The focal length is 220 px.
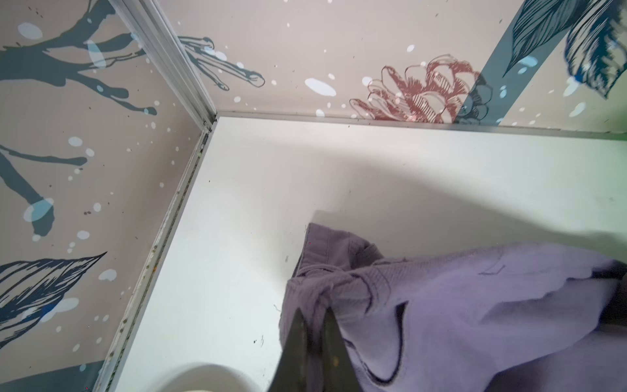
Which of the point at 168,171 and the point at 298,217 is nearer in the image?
the point at 298,217

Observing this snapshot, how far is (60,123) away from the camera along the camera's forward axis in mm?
271

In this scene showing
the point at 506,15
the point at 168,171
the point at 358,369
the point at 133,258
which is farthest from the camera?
the point at 168,171

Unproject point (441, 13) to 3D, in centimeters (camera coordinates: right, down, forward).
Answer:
(18.7, -24.0, 31.7)

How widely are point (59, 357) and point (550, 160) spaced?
2.648 feet

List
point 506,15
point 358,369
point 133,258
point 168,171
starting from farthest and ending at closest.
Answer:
point 168,171, point 133,258, point 506,15, point 358,369

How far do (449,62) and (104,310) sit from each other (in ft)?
2.212

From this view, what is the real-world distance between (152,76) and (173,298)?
35.5 cm

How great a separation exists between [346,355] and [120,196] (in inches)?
16.99

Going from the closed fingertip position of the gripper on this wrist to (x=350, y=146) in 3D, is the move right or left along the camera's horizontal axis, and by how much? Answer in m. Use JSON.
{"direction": "right", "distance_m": 0.075}

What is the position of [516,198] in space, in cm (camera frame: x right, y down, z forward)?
(34.0, 1.0, 36.6)

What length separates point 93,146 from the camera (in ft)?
1.013

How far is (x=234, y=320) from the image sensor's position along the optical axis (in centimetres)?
31.7

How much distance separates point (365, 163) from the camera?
1.356ft

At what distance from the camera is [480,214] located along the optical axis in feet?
1.177

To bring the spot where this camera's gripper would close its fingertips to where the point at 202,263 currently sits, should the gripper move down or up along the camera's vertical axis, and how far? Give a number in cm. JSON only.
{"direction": "down", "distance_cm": 5.7}

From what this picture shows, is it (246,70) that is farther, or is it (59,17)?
(246,70)

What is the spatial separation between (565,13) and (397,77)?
0.719 feet

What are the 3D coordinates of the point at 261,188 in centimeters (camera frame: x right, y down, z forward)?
(-9.3, -0.6, 40.6)

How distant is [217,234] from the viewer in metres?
0.374

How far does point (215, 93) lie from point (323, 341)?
0.527 meters

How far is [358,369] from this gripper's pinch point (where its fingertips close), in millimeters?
106

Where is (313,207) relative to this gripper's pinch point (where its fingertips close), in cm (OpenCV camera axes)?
(0.3, -2.5, 28.8)

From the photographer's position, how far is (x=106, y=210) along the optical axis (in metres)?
0.335

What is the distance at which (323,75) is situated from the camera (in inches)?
16.45

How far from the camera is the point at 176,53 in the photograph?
40.0 cm
